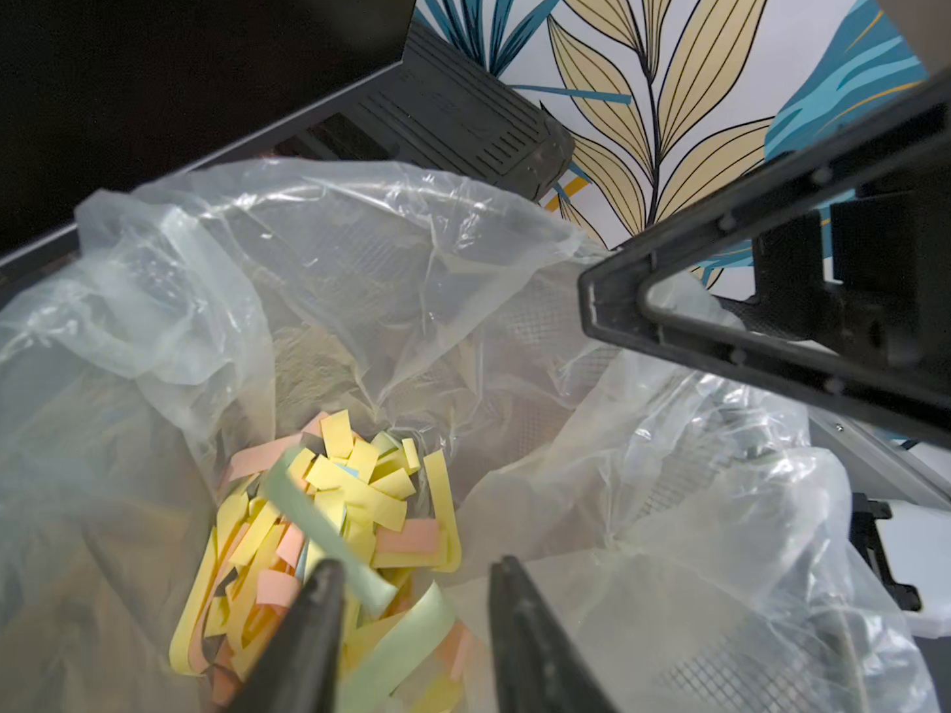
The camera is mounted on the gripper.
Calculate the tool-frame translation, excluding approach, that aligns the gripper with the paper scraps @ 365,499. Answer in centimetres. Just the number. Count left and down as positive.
(3.4, 14.9)
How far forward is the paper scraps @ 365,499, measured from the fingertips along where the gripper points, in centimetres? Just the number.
15.8
